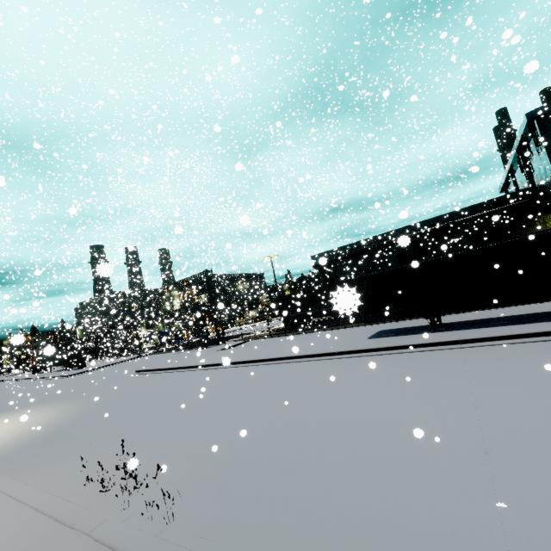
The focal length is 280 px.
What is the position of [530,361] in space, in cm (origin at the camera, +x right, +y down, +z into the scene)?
(769, 258, 830)

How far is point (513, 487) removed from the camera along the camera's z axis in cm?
386

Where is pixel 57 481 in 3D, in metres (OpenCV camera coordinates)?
(-5.53, 5.22, 6.98)

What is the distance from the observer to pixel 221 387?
42.4 feet

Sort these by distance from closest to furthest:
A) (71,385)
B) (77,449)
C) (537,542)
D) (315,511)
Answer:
(537,542) < (315,511) < (77,449) < (71,385)

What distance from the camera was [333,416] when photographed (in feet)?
24.2

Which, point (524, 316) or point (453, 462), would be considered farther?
point (524, 316)

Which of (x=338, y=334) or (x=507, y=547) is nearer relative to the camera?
(x=507, y=547)

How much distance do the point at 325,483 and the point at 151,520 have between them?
9.93 feet

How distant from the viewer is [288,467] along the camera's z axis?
216 inches

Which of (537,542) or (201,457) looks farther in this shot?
(201,457)

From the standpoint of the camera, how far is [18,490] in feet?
20.6

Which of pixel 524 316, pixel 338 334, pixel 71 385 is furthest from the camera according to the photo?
pixel 71 385

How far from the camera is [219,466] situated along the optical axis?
19.9ft

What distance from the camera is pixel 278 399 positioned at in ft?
31.7

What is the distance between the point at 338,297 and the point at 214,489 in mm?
5905

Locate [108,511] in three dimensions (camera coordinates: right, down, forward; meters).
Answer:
(-3.11, 4.42, 5.15)

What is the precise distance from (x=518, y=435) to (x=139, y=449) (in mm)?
9024

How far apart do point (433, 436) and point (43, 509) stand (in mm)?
7700

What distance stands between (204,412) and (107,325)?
240 ft

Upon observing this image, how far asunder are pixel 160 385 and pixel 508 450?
16620 mm

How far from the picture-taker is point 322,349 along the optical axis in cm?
1584

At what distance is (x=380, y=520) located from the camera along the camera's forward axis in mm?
3783
